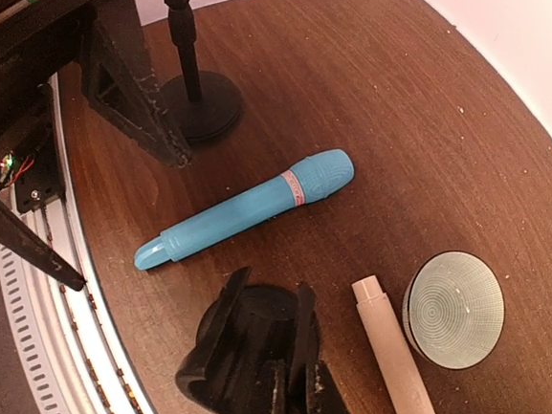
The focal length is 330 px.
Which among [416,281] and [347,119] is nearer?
[416,281]

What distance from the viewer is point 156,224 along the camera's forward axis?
321 mm

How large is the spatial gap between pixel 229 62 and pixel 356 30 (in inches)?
8.72

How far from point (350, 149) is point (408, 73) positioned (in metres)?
0.186

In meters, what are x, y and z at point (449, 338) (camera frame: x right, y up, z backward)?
(0.165, -0.129, -0.264)

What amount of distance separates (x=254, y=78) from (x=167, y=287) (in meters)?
0.278

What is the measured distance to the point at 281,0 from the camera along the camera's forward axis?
1.587 ft

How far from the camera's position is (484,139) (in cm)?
40.1

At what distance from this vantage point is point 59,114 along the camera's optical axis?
36.6 centimetres

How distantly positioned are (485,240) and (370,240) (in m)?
0.157

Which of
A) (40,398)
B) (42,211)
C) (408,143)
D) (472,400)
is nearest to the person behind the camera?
(40,398)

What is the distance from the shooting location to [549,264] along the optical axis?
33.3cm

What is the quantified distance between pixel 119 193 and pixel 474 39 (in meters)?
0.672

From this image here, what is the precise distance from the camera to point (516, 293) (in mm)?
316

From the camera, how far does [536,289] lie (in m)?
0.319

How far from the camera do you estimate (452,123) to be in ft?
1.326

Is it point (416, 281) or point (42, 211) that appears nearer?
point (416, 281)

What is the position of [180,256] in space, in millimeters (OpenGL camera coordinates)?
(-90, -47, -293)

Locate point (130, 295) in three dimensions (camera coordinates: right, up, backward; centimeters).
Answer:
(-14.4, -8.8, -29.2)

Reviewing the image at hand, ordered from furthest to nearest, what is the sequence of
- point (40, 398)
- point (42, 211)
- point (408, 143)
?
point (408, 143)
point (42, 211)
point (40, 398)

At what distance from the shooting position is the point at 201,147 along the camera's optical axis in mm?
359

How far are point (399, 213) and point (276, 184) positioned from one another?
145 millimetres
